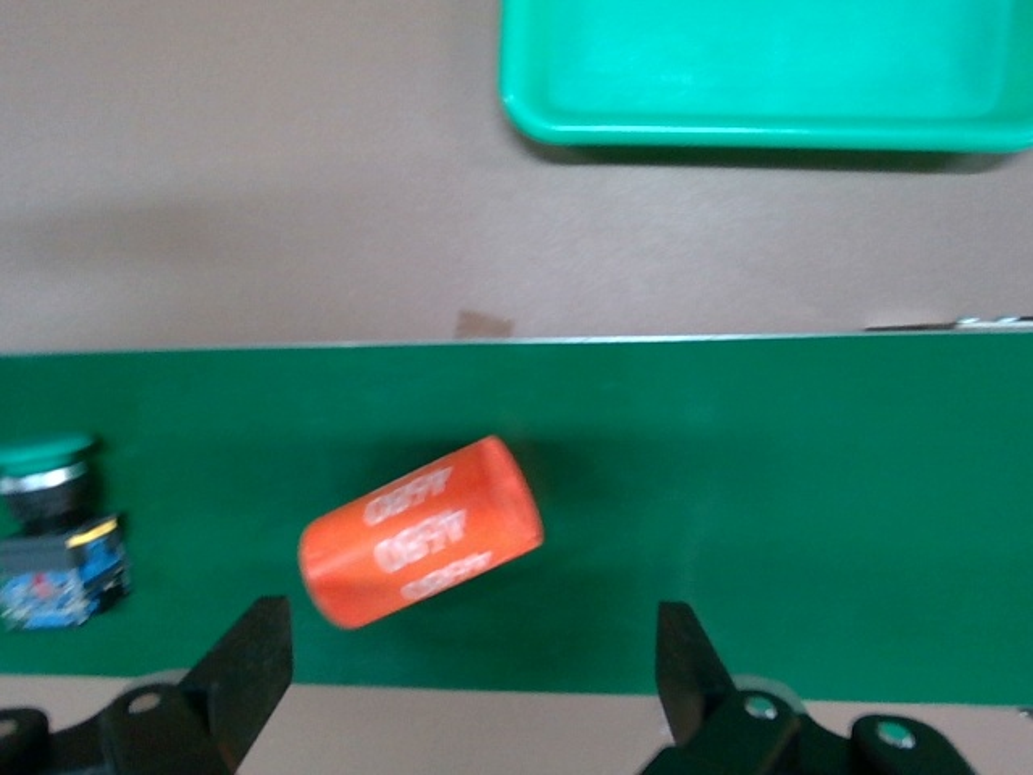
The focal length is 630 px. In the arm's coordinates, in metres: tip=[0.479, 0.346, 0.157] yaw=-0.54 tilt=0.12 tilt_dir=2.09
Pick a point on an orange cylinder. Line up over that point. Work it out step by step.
Orange cylinder: at (422, 528)
Spot straight below the gripper: (497, 571)
Offset right in the picture: about -0.023 m
Offset up in the picture: about 0.014 m
Picture right, in the arm's axes = (cos(yaw), sin(yaw)) = (cos(-0.54), sin(-0.54)) = (0.858, -0.514)
Picture up, in the arm's axes = (-sin(yaw), cos(yaw)) = (0.514, 0.858)
Move = offset right * picture right + offset up * picture up = -0.023 * (0.858, -0.514) + 0.014 * (0.514, 0.858) = (-0.013, 0.024) m
Target = tip + move = (0.479, 0.346) + (-0.013, 0.024) = (0.466, 0.370) m
Distance to move = sqrt((-0.013)^2 + 0.024^2) = 0.027 m
Already lined up (within 0.02 m)? 0.027 >= 0.02, so no
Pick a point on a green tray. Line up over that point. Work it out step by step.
Green tray: at (761, 83)
Spot straight below the gripper: (497, 571)
Offset right in the picture: about 0.114 m
Offset up in the picture: about 0.197 m
Picture right, in the arm's axes = (cos(yaw), sin(yaw)) = (cos(-0.54), sin(-0.54)) = (0.858, -0.514)
Picture up, in the arm's axes = (-sin(yaw), cos(yaw)) = (0.514, 0.858)
Move = offset right * picture right + offset up * picture up = 0.114 * (0.858, -0.514) + 0.197 * (0.514, 0.858) = (0.199, 0.110) m
Target = tip + move = (0.479, 0.346) + (0.199, 0.110) = (0.678, 0.456) m
Distance to move = sqrt(0.199^2 + 0.110^2) = 0.227 m
Already lined up (within 0.02 m)? 0.227 >= 0.02, so no
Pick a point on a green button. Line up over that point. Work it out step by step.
Green button: at (50, 548)
Spot straight below the gripper: (497, 571)
Offset right in the picture: about -0.190 m
Offset up in the picture: about -0.008 m (measured parallel to the ground, though from here the point appears above the landing spot)
Picture right, in the arm's axes = (cos(yaw), sin(yaw)) = (cos(-0.54), sin(-0.54)) = (0.858, -0.514)
Picture up, in the arm's axes = (-sin(yaw), cos(yaw)) = (0.514, 0.858)
Move = offset right * picture right + offset up * picture up = -0.190 * (0.858, -0.514) + (-0.008) * (0.514, 0.858) = (-0.167, 0.091) m
Target = tip + move = (0.479, 0.346) + (-0.167, 0.091) = (0.312, 0.437) m
Distance to move = sqrt((-0.167)^2 + 0.091^2) = 0.190 m
Already lined up (within 0.02 m)? 0.190 >= 0.02, so no
